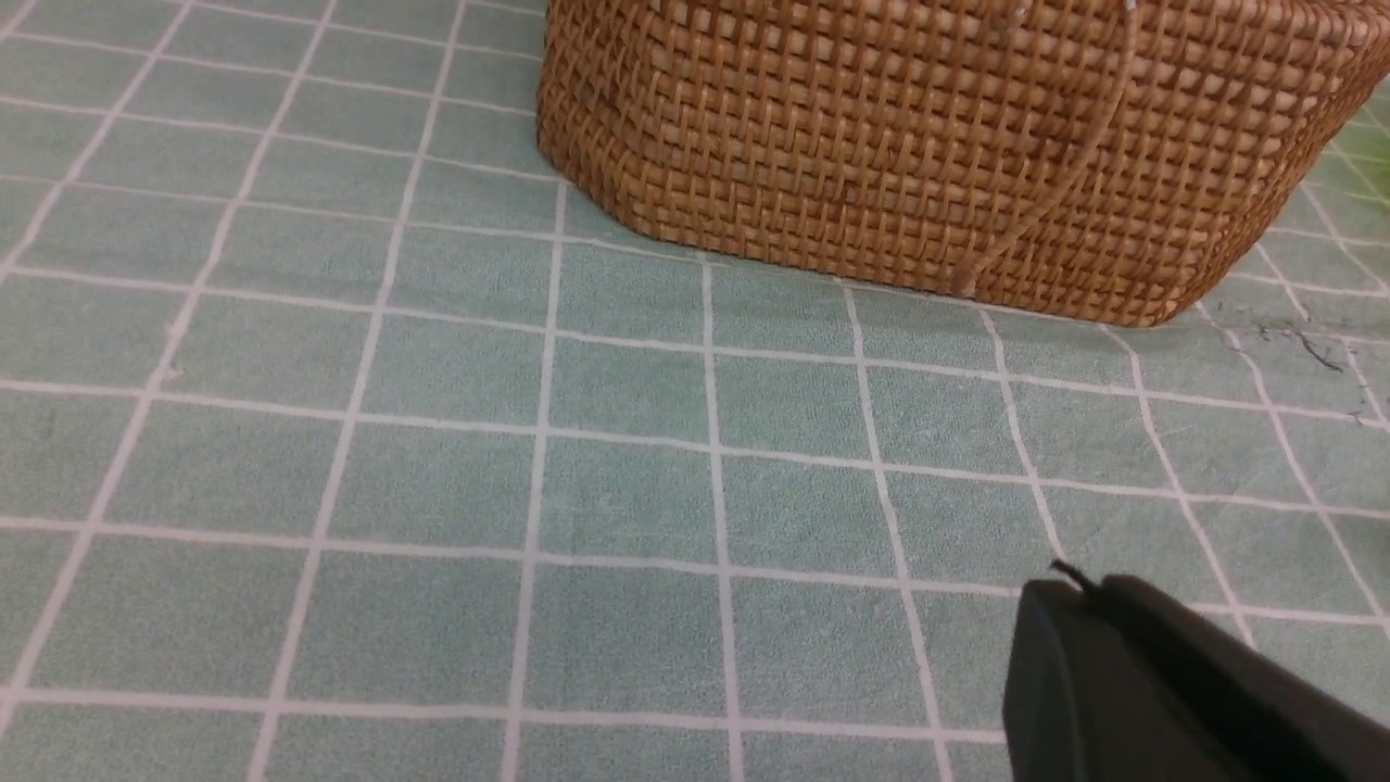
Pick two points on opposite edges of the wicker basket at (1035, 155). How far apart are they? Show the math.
Actual span ≈ 24.9 cm
Edge pixels: (553, 163), (1312, 163)
Apparent span = 1312 - 553 = 759 px
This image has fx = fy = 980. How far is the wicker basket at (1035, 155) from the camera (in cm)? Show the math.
Distance from the camera = focal length * actual span / apparent span = 980 * 24.9 / 759 = 32.2 cm
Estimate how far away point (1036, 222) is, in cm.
31.7
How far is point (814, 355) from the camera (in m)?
0.33
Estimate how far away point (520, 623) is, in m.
0.24
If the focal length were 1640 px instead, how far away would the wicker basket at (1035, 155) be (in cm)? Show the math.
Distance from the camera = focal length * actual span / apparent span = 1640 * 24.9 / 759 = 53.8 cm
